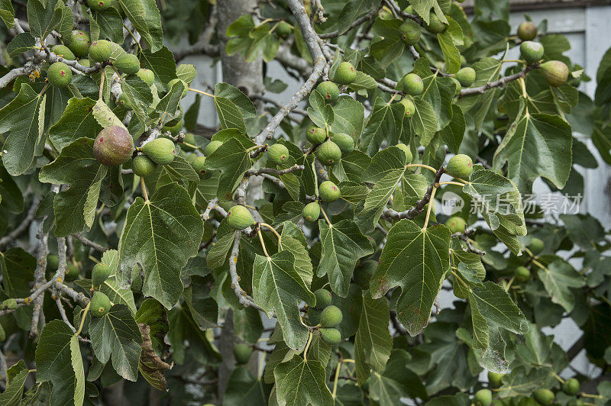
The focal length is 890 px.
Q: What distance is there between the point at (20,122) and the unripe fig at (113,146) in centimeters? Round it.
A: 27 centimetres
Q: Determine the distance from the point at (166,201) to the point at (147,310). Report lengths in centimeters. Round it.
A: 21 centimetres
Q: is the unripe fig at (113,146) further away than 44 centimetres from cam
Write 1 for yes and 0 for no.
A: 1
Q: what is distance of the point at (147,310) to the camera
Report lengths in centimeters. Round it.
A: 121 centimetres
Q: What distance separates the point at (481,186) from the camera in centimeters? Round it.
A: 109 centimetres
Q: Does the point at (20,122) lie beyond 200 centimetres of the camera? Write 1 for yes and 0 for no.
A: 0
